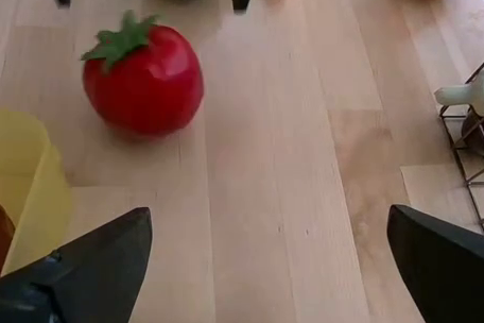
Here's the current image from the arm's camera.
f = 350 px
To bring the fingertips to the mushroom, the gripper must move fifteen centimetres right, two centimetres up and thirteen centimetres forward.
